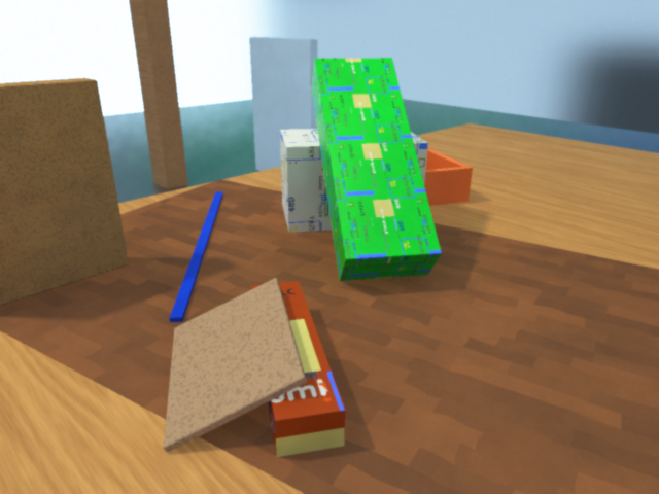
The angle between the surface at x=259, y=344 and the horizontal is 24 deg.
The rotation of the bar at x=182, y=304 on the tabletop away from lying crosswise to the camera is 85 deg.
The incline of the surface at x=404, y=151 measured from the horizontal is 38 deg.
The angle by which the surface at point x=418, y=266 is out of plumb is 38 deg.
